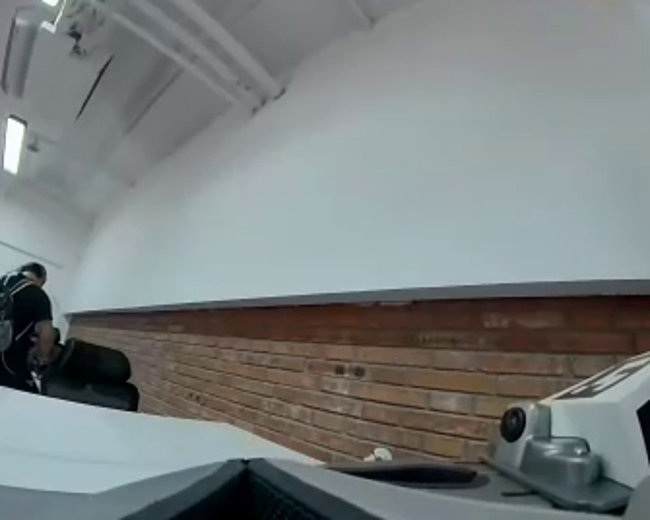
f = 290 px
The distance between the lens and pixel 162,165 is 266 cm.
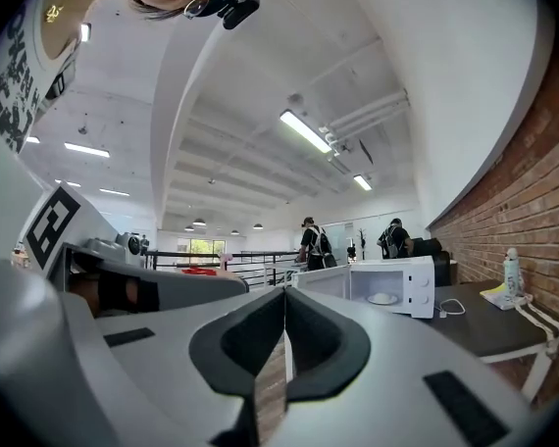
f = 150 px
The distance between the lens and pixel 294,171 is 395 cm.
